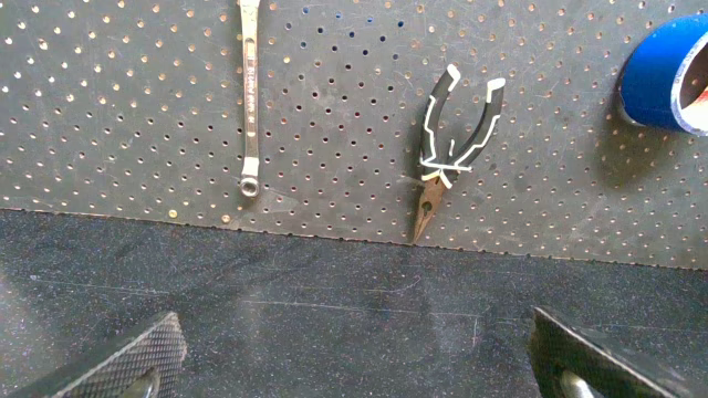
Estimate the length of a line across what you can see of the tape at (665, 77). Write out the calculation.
Real size ≈ 8.3 cm
Opposite edges: (663, 25), (663, 127)
Size in pixels = 127 − 25 = 102 px
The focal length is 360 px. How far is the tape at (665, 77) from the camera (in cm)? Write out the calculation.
Distance = focal length × real size / size in pixels = 360 × 8.3 / 102 = 29.3 cm
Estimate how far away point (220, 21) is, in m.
0.29
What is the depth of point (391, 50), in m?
0.30
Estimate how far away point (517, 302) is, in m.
0.33
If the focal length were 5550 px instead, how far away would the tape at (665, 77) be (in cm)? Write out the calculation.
Distance = focal length × real size / size in pixels = 5550 × 8.3 / 102 = 451.6 cm
